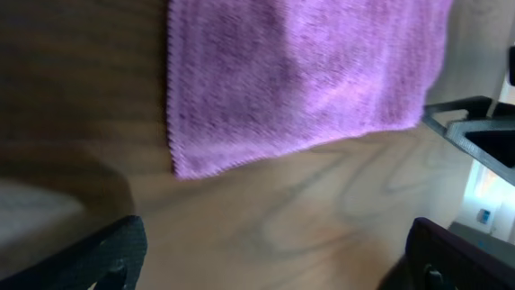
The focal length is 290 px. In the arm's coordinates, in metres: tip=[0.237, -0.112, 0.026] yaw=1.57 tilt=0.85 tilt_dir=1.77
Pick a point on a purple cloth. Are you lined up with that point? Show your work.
Purple cloth: at (306, 43)
Where the gripper would land, going straight down: (196, 188)
Error right in the image ≈ 0.067 m
Error up in the image ≈ 0.058 m
Image right, in the arm's axes = (cos(yaw), sin(yaw)) = (cos(1.57), sin(1.57)) = (0.001, 1.000)
Image up, in the arm's axes = (-sin(yaw), cos(yaw)) = (-1.000, 0.001)
Move = error right * image right + error up * image up = 0.067 * (0.001, 1.000) + 0.058 * (-1.000, 0.001) = (-0.058, 0.067) m
New position = tip + move = (0.237, -0.112) + (-0.058, 0.067) = (0.179, -0.045) m
Distance to move = sqrt((-0.058)^2 + 0.067^2) = 0.089 m
Lined up (within 0.02 m)? 0.089 >= 0.02, so no
